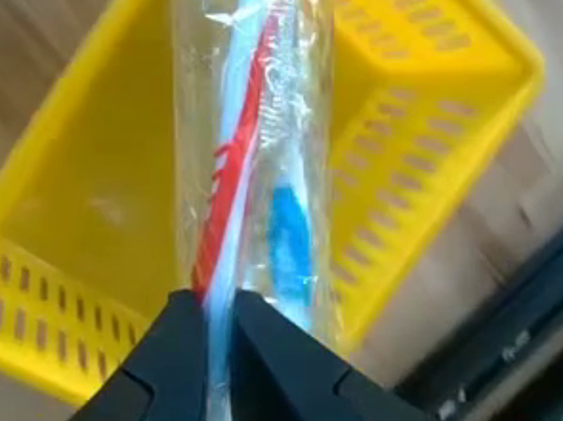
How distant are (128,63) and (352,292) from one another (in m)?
0.097

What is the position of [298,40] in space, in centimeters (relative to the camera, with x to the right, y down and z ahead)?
(0.3, -3.2, 11.9)

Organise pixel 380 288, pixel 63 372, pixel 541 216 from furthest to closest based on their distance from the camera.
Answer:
pixel 541 216, pixel 380 288, pixel 63 372

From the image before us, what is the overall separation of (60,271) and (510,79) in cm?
14.8

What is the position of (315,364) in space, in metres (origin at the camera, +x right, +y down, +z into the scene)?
(0.004, 0.019, 0.078)

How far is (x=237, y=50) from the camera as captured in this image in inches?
4.40

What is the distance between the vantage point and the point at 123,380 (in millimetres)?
69

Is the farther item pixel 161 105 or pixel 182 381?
pixel 161 105

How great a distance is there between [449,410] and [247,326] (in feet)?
0.668

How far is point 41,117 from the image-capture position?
0.133 m

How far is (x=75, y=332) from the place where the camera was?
6.92 inches

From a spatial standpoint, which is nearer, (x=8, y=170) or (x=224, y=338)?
(x=224, y=338)

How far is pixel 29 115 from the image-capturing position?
18.1 centimetres

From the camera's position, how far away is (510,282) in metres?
0.281

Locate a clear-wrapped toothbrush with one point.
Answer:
(256, 113)

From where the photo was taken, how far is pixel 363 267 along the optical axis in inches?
7.33

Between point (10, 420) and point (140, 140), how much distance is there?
0.361ft

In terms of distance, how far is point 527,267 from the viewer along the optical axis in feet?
0.928
